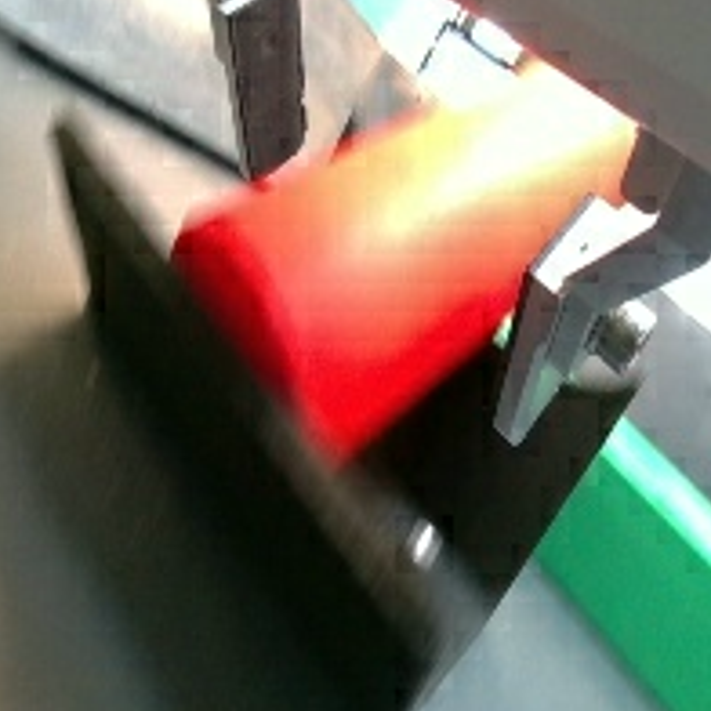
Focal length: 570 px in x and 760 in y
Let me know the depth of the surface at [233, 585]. Approximately 0.120 m
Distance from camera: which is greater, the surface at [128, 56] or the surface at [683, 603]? The surface at [128, 56]
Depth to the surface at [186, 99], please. Approximately 0.370 m
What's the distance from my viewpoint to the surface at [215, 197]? Approximately 0.330 m
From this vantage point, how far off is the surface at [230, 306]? Approximately 0.108 m
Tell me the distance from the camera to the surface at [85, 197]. Approximately 0.125 m
